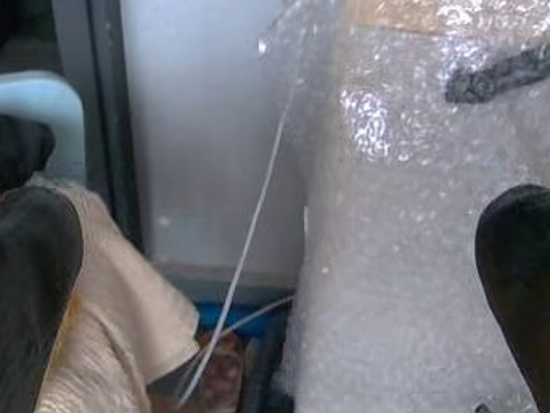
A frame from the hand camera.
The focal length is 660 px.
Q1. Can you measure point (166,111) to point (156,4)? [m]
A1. 0.164 m.

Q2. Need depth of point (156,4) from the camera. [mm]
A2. 905 mm.

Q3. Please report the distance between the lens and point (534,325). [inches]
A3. 3.5 in.

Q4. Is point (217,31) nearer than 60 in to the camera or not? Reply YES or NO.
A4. YES.

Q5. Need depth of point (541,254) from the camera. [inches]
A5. 3.4 in.

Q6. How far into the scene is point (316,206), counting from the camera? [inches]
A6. 16.5 in.

